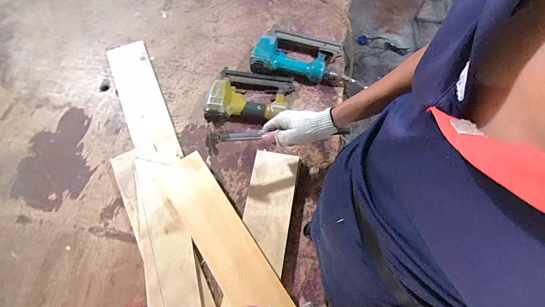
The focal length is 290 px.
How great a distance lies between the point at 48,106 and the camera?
738 millimetres

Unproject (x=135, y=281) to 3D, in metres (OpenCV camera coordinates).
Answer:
(-0.270, 0.253, 0.573)

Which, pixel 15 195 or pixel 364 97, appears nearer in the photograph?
pixel 364 97

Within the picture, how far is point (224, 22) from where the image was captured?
825mm

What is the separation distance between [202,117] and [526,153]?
64.4 centimetres

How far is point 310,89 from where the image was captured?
28.73 inches

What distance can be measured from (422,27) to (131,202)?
1738 mm

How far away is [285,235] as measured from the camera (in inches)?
23.10

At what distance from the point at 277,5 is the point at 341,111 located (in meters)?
0.475

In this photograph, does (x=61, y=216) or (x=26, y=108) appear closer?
(x=61, y=216)

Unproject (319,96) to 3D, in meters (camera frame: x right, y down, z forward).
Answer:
(0.120, -0.145, 0.725)

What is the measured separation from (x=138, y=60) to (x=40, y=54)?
0.926 ft

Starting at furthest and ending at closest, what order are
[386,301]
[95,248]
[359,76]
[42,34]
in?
[359,76] → [42,34] → [95,248] → [386,301]

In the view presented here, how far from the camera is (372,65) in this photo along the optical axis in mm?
1563

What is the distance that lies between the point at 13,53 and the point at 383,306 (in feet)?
3.528

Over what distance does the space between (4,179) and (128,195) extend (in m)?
0.296

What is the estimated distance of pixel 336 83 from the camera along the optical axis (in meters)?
0.727

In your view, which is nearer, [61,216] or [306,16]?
[61,216]

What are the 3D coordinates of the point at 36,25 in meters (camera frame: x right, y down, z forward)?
(-0.675, -0.366, 0.848)

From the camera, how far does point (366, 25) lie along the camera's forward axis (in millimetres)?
1578

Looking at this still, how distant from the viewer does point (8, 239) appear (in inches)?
23.75

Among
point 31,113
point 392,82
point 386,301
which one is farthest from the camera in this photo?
point 31,113

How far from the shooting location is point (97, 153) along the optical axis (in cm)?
68.2
